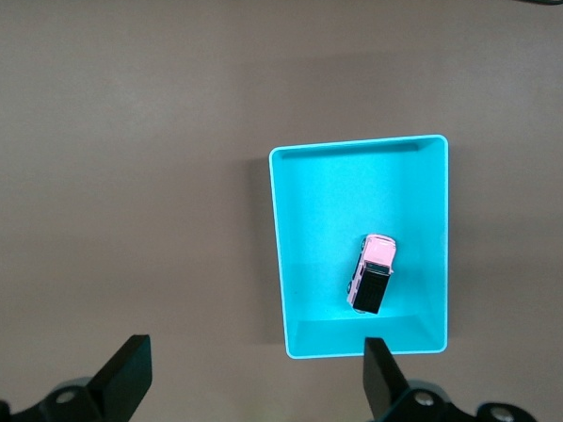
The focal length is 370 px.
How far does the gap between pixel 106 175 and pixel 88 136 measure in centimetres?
7.1

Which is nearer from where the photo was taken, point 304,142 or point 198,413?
point 304,142

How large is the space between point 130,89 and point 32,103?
0.171 meters

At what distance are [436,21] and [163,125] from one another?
45.4 centimetres

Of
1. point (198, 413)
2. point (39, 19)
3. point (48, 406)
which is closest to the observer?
point (48, 406)

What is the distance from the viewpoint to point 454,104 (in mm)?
562

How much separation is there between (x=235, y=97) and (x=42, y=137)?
1.105ft

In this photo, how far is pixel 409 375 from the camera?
25.44 inches

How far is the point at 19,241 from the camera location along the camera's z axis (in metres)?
0.648

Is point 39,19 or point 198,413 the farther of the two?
point 198,413

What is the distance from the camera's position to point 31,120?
610 mm

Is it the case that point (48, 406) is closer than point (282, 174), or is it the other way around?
point (48, 406)

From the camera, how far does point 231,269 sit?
2.077ft

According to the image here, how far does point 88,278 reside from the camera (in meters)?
0.652

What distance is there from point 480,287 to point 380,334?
19.3cm

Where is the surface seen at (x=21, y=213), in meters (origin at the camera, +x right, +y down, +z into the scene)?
(-0.458, 0.004, 0.639)

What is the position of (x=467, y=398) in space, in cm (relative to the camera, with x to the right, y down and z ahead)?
(33.6, 33.9, 64.6)

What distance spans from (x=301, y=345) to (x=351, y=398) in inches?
7.26

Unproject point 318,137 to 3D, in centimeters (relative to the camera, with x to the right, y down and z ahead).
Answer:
(6.0, -11.7, 58.5)

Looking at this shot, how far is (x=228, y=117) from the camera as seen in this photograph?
588mm

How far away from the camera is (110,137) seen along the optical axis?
1.988 ft

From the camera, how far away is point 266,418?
679 mm

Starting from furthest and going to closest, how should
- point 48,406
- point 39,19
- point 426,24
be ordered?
point 39,19 > point 426,24 > point 48,406
